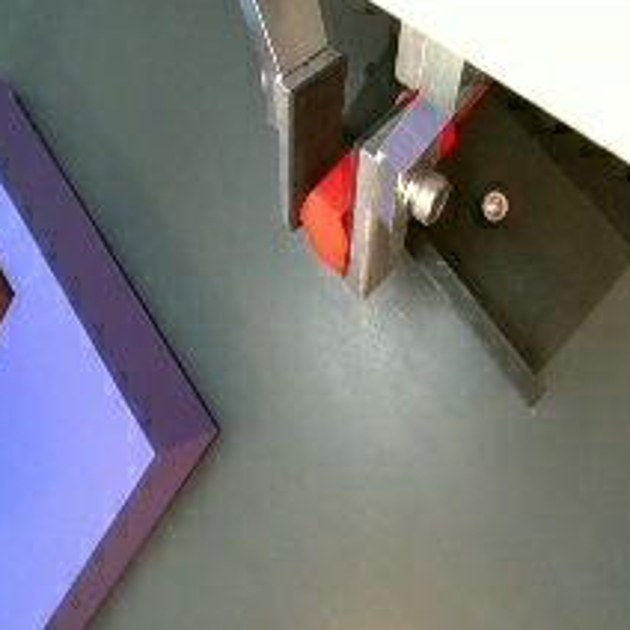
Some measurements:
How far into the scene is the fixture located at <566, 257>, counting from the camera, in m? 0.184
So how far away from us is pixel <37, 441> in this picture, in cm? 21.9
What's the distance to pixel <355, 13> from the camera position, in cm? 22.3
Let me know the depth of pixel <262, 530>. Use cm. 23.6
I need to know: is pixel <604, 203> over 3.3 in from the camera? Yes
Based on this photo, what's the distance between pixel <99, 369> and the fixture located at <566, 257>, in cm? 20.0
